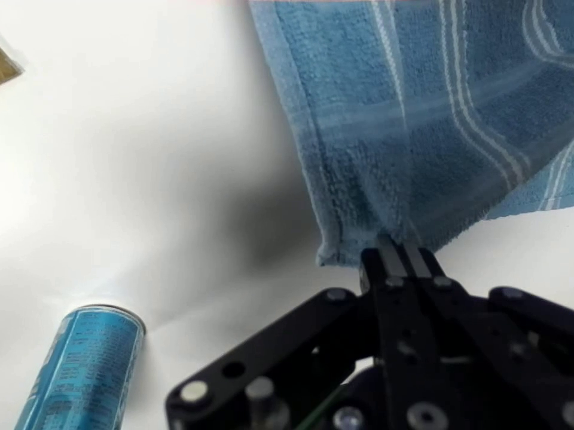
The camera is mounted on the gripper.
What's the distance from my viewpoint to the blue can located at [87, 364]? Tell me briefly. Approximately 30.6 centimetres.
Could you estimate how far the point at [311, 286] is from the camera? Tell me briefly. Approximately 35.0 centimetres.
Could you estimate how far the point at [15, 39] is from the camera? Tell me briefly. Estimated at 21.7 centimetres.
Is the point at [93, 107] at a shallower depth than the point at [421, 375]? No.
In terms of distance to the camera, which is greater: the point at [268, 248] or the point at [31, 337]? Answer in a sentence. I'd go with the point at [31, 337].
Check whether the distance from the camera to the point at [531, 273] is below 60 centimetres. Yes.
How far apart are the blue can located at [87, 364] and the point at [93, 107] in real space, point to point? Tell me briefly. Somewhere around 18.5 centimetres.
